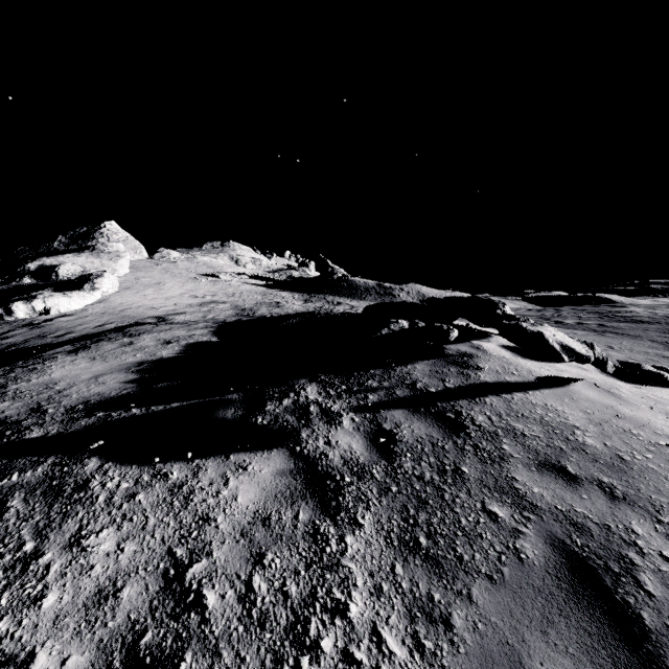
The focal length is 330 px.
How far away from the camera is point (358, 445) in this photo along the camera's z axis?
432 cm

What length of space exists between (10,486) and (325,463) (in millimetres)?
2996

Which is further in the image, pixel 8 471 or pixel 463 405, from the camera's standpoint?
pixel 463 405

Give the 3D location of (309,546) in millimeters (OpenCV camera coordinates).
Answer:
(-214, 1847, 2918)

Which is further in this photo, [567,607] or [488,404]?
[488,404]

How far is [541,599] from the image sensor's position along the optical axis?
2582mm

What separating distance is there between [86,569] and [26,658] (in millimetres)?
535

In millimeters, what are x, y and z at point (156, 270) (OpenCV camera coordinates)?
(-20746, -7483, 38938)

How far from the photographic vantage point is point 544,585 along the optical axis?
2672 mm

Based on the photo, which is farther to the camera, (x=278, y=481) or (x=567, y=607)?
(x=278, y=481)

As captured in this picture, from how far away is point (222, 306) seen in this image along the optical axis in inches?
991

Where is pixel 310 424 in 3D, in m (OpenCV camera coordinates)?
(-0.32, 1.25, 4.61)

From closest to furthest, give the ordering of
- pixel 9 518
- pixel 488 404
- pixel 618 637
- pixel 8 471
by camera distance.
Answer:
1. pixel 618 637
2. pixel 9 518
3. pixel 8 471
4. pixel 488 404

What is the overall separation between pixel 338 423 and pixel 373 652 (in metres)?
2.63

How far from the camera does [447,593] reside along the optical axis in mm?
2648

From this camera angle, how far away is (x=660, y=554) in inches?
113

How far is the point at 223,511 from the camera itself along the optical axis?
313 centimetres

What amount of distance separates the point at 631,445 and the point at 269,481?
4.43m

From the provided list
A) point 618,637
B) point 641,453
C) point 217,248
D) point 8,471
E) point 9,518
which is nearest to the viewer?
point 618,637

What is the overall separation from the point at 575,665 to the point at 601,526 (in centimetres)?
137

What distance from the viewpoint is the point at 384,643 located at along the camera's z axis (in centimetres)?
231

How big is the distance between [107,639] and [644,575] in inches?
158

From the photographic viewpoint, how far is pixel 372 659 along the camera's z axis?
2.22 m
